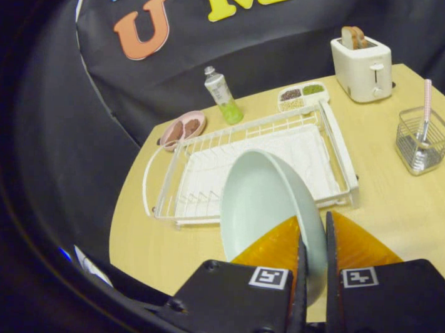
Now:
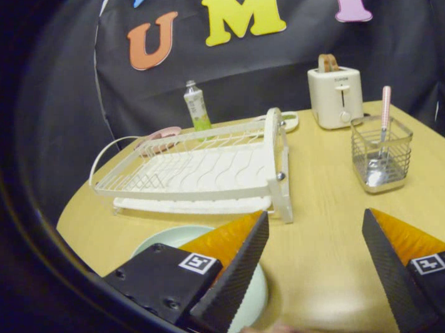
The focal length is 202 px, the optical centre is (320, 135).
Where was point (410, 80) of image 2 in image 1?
[424, 42]
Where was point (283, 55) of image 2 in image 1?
[297, 22]
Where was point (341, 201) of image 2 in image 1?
[393, 182]
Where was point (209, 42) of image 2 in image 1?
[212, 17]
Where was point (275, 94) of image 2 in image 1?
[295, 62]
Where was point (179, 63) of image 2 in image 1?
[182, 44]
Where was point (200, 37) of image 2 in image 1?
[201, 14]
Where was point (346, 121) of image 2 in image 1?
[378, 95]
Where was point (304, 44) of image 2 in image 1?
[319, 10]
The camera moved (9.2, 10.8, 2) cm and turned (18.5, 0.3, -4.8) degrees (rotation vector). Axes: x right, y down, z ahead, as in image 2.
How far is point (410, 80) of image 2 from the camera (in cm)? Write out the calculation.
Same point in image 1: (424, 42)
Lens distortion: too large to triangulate
Depth by eye ≈ 84.1 cm
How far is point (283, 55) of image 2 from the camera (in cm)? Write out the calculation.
Same point in image 1: (297, 22)
Lens distortion: too large to triangulate
Depth by eye ≈ 73.8 cm
